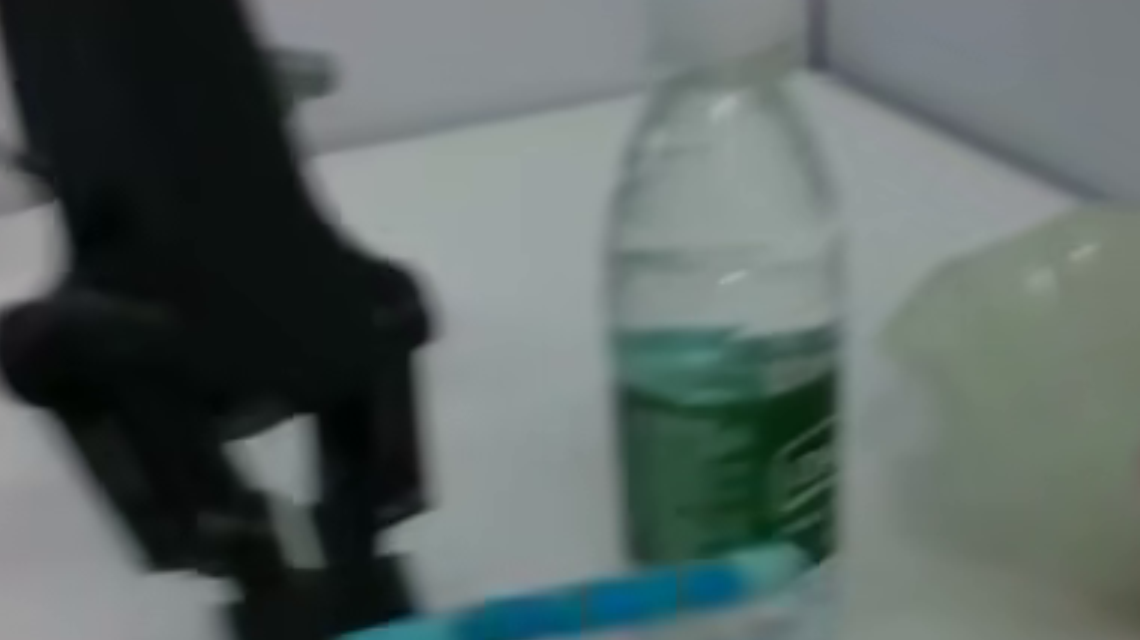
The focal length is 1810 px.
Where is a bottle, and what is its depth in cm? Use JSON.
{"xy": [725, 219], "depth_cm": 42.6}
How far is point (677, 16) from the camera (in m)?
0.408
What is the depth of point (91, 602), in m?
0.527
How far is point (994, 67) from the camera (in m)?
0.813
